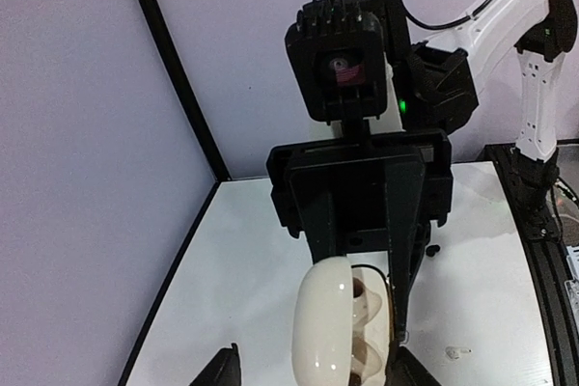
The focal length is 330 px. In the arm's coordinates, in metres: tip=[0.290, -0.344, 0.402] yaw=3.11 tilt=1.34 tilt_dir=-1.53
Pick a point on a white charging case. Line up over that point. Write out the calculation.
White charging case: at (342, 317)
Going straight down, the gripper lands at: (315, 370)
Offset right in the image ≈ 0.011 m
Offset up in the image ≈ 0.015 m
Image right, in the arm's axes = (cos(yaw), sin(yaw)) = (cos(3.11), sin(3.11)) = (-1.000, 0.032)
Image up, in the arm's axes = (-sin(yaw), cos(yaw)) = (-0.032, -1.000)
Move = offset right × image right + offset up × image up = 0.011 × (-1.000, 0.032) + 0.015 × (-0.032, -1.000) = (-0.011, -0.015) m
New position = tip + move = (0.290, -0.344) + (-0.011, -0.015) = (0.279, -0.359) m
Length of the move = √((-0.011)² + (-0.015)²) = 0.019 m
Already lined up (within 0.02 m)? 0.019 < 0.02, so yes
